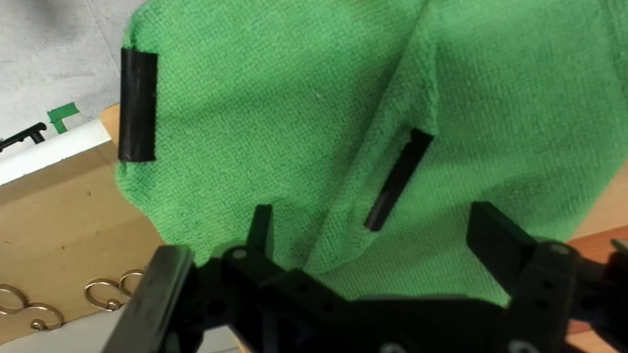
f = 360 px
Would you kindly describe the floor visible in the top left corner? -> A grey, smooth-looking surface.
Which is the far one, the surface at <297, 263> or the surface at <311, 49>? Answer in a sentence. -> Of the surface at <297, 263> and the surface at <311, 49>, the camera is farther from the surface at <297, 263>.
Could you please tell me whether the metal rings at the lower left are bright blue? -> No, they are brass or gold-toned.
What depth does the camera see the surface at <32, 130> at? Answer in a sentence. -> The surface at <32, 130> is at a depth of 0.650 meters.
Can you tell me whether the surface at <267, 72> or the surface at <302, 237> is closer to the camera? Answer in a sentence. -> Of the surface at <267, 72> and the surface at <302, 237>, the shallower in depth is the surface at <267, 72>.
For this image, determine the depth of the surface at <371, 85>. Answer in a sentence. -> In camera coordinates, the surface at <371, 85> has a depth of 0.158 meters.
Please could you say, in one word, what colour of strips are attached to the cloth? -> Black
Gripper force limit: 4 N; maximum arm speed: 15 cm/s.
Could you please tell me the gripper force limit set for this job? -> 4 N
